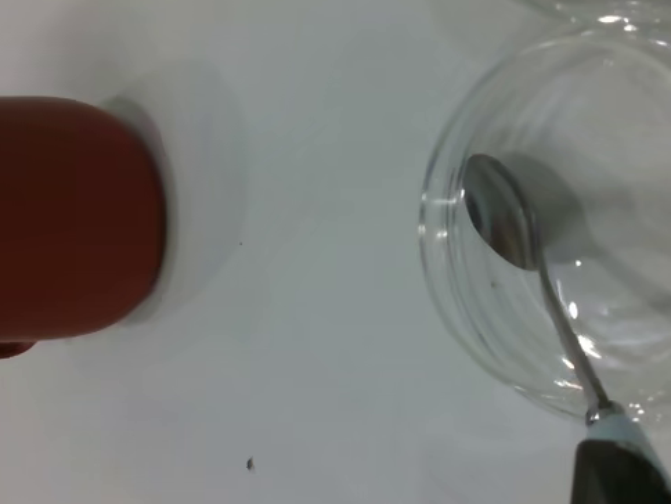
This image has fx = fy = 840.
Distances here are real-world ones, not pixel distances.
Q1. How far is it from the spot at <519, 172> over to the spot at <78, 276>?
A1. roughly 17.3 centimeters

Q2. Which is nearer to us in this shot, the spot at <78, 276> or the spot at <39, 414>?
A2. the spot at <78, 276>

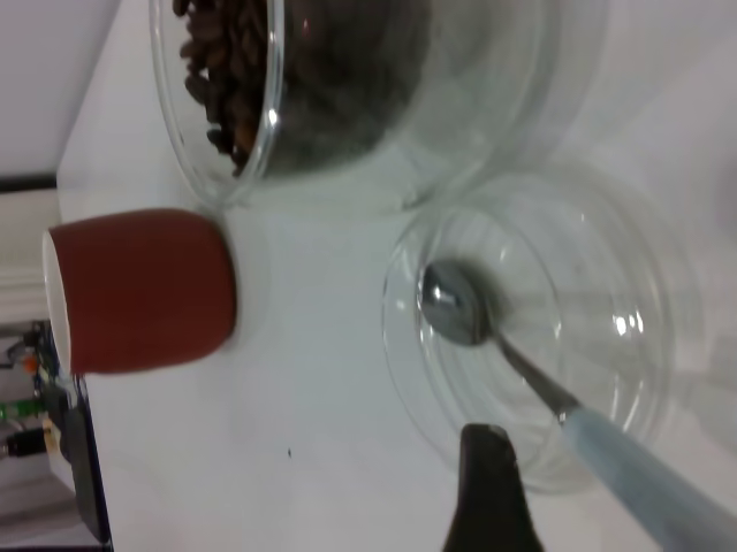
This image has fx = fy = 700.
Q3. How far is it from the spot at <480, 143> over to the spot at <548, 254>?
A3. roughly 3.9 centimeters

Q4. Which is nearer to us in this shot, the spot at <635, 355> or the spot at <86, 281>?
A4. the spot at <635, 355>

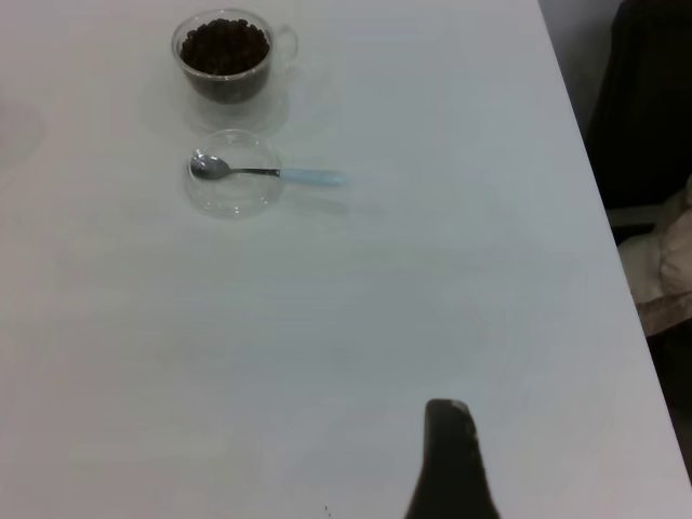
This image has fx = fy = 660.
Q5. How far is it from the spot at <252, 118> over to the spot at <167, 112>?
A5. roughly 7.8 centimeters

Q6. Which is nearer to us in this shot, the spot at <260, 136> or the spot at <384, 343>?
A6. the spot at <384, 343>

